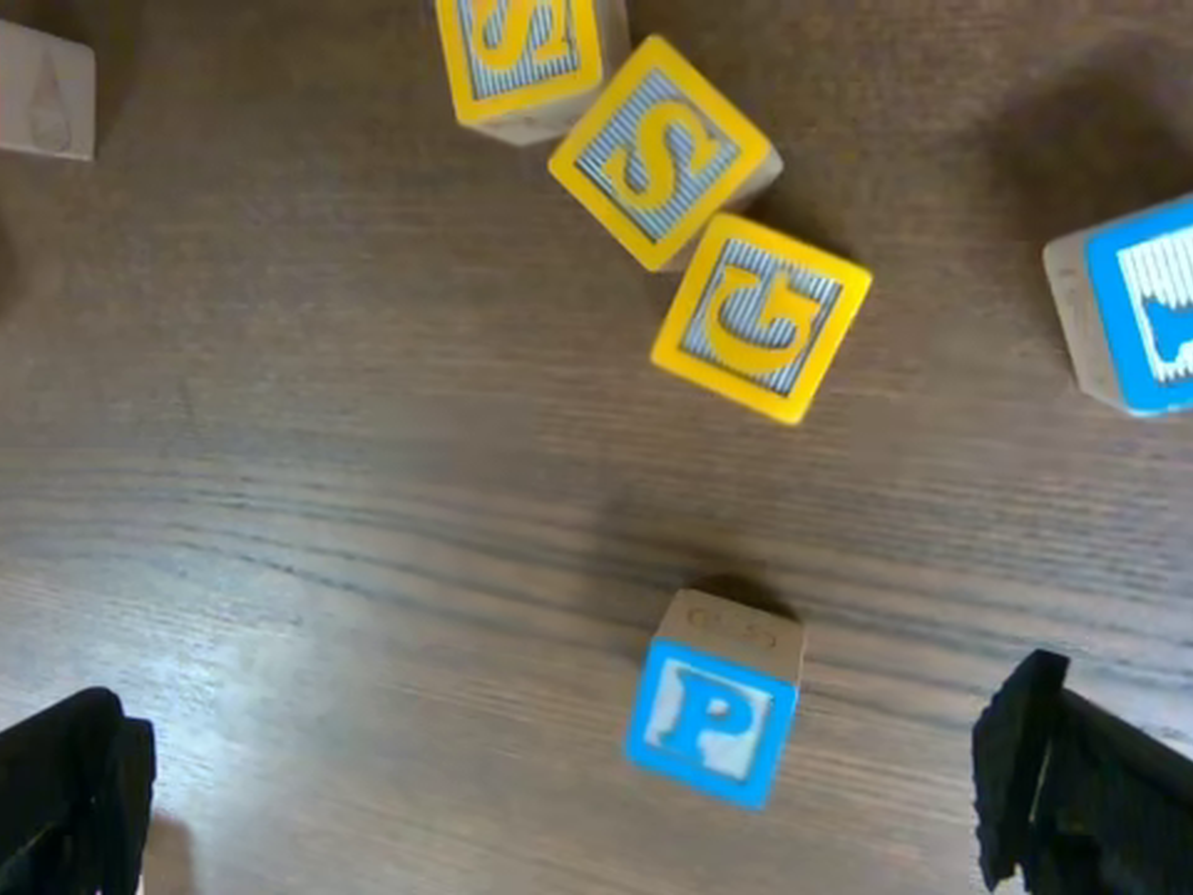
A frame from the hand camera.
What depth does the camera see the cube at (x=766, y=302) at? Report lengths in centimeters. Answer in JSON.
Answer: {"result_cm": 14.5}
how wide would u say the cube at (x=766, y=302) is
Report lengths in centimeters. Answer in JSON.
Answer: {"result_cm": 3.0}
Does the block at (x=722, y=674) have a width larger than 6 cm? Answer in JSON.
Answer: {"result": false}
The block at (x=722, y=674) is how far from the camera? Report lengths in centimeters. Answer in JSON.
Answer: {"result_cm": 16.1}
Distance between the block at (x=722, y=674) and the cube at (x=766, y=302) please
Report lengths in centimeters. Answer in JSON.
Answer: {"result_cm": 7.4}
